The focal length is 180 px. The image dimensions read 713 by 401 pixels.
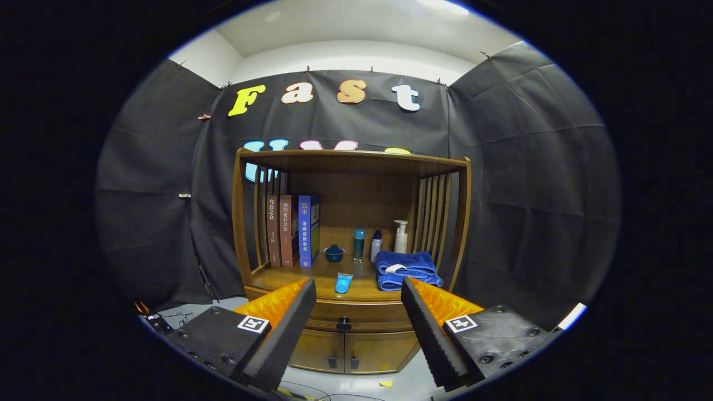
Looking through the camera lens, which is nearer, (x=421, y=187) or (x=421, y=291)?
(x=421, y=291)

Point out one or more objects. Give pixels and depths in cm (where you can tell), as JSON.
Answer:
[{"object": "wooden cabinet", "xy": [356, 167]}, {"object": "pump bottle", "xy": [401, 236], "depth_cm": 64.1}, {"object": "folded blue towel", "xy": [410, 270], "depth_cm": 45.7}, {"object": "small blue lidded cup", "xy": [334, 253], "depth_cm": 61.2}, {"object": "dark round knob", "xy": [343, 323], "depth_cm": 34.6}, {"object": "small blue tube", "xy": [343, 282], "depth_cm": 44.0}]

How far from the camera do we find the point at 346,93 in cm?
96.4

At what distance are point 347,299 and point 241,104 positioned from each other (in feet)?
4.92

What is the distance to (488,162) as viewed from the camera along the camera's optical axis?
82.5 cm

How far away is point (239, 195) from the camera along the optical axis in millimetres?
366

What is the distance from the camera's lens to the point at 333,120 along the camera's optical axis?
0.96 m

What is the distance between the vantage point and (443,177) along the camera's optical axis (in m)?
0.52

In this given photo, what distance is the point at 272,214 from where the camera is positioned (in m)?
0.52

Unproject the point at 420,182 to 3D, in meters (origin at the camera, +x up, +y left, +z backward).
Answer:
(0.119, -0.242, -0.702)

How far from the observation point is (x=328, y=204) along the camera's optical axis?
2.353 ft

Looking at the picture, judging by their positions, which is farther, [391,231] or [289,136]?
[289,136]

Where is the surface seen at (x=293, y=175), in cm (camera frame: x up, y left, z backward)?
(15.4, 27.4, -70.1)

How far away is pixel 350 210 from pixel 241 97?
1307 mm

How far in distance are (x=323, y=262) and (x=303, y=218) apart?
20.7 centimetres

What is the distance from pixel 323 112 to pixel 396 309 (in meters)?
1.15

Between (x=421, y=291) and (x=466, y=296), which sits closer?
(x=421, y=291)

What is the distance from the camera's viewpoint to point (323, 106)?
0.94 meters
